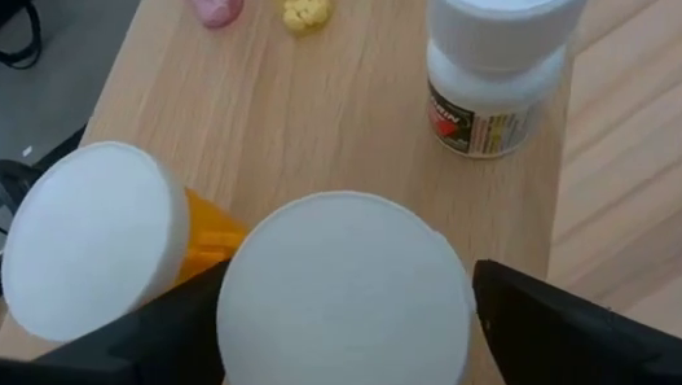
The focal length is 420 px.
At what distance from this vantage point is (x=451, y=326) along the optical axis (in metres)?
0.068

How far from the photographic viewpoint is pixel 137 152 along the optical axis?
90 millimetres

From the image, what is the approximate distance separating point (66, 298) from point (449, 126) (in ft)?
0.359

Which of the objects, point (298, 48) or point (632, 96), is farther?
point (632, 96)

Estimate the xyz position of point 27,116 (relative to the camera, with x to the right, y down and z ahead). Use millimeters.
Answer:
(-1196, -292, 1548)

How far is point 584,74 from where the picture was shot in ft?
0.971

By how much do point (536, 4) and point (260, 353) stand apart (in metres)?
0.083

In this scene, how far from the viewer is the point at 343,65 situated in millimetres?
164

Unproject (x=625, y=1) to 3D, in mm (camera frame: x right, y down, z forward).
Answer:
(202, -135, 307)

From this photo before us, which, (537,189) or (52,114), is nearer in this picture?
(537,189)

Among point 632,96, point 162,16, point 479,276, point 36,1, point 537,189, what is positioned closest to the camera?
point 479,276

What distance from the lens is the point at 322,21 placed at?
6.80 inches

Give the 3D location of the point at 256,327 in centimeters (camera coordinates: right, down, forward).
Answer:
(-1.5, 2.4, 7.2)

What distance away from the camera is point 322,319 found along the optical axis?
7.1cm

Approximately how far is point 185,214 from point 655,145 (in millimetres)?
297

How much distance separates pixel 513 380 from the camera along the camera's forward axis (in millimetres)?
89

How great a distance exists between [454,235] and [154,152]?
123 mm

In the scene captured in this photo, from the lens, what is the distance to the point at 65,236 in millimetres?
85

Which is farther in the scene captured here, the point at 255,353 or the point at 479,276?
the point at 479,276

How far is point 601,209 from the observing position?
10.42 inches

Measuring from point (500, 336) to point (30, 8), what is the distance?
222.9 centimetres

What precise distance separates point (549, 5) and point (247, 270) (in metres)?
0.077

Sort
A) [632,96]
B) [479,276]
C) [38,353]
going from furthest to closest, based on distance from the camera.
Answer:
[632,96]
[38,353]
[479,276]
